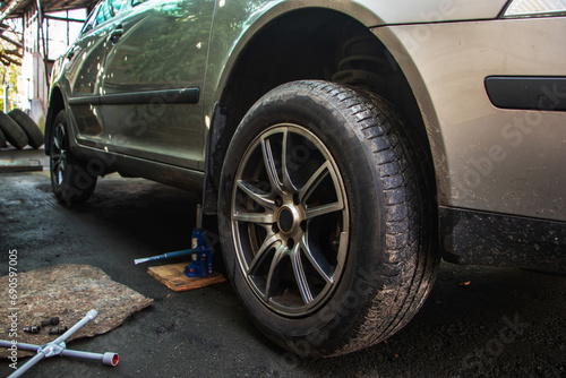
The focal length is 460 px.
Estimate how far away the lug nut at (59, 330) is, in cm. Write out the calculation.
Endpoints: (48, 332), (69, 328)
Physical span ≈ 7.9 cm
Span in the image = √((69 - 48)² + (332 - 328)²) = 21 px
Distance from the camera = focal length × physical span / span in the image = 460 × 7.9 / 21 = 173.0 cm
